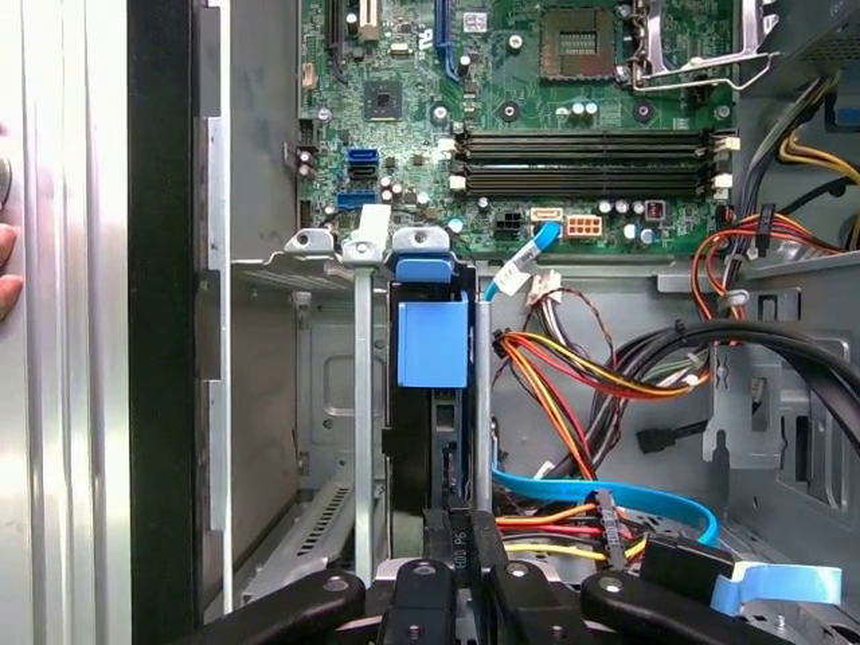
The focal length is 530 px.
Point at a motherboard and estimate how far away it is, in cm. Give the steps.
Position in the image: (488, 117)
Opposite edges: (300, 129), (730, 129)
Size in the image = 730 - 300 = 430 px
Physical size: about 23.7 cm
Depth = focal length * physical size / size in the image = 530 * 23.7 / 430 = 29.2 cm
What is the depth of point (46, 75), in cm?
32.6
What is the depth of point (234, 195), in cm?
22.3
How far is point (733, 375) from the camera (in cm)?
25.7
